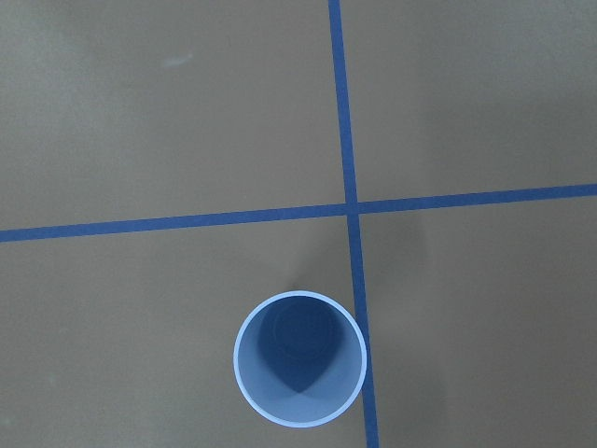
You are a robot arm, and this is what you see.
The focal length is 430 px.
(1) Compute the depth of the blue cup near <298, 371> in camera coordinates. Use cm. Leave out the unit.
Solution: 34.1
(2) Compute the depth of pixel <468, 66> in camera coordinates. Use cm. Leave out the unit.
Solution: 37.5
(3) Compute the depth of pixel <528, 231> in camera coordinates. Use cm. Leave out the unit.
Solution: 36.4
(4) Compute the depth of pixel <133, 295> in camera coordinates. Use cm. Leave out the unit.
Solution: 36.9
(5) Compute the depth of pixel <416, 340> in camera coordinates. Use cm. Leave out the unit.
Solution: 36.1
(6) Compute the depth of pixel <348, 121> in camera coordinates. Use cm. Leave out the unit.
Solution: 37.4
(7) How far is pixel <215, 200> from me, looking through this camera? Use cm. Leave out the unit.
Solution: 37.3
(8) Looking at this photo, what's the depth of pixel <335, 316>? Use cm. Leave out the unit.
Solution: 35.0
